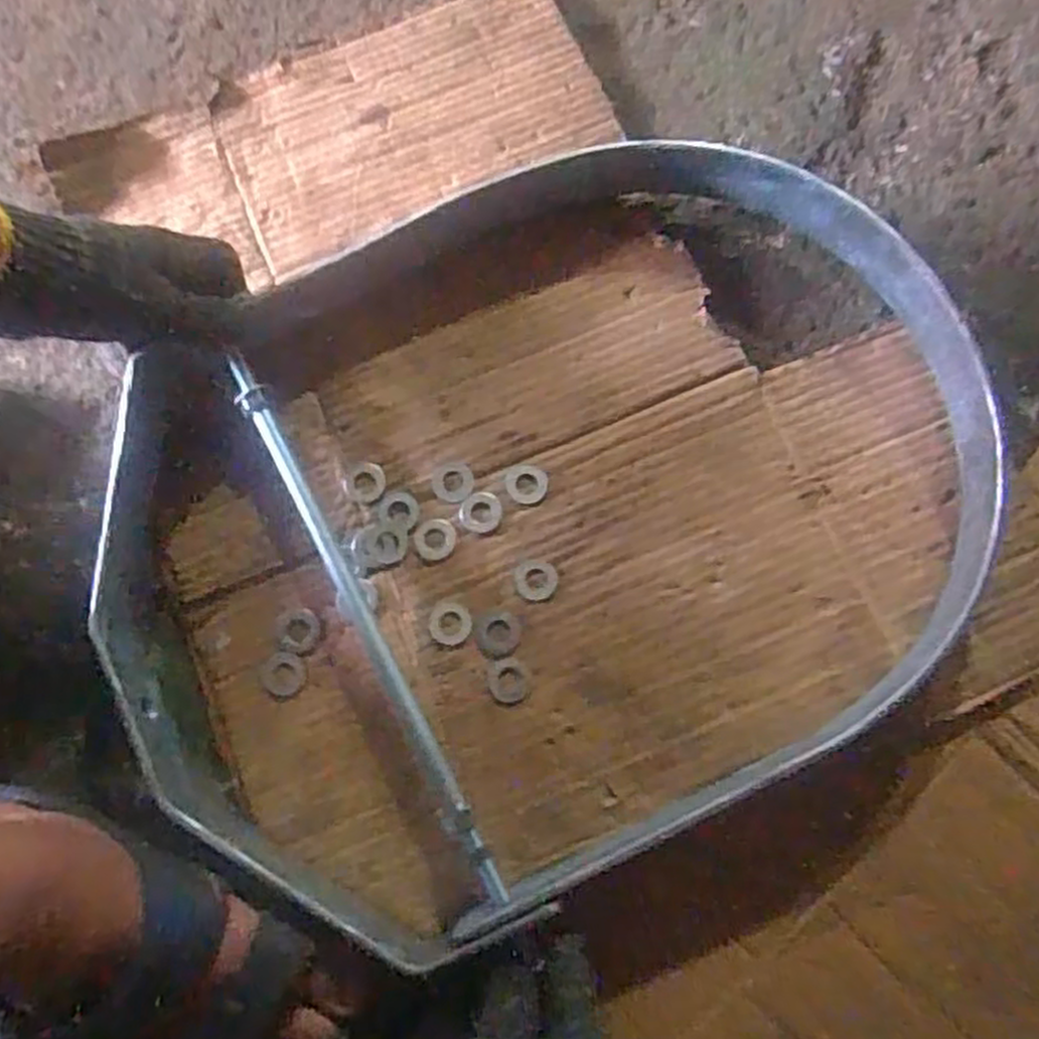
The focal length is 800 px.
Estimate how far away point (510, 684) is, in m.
0.454
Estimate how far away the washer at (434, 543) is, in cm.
48.5
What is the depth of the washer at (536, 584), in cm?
47.0
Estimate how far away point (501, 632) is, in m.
0.460
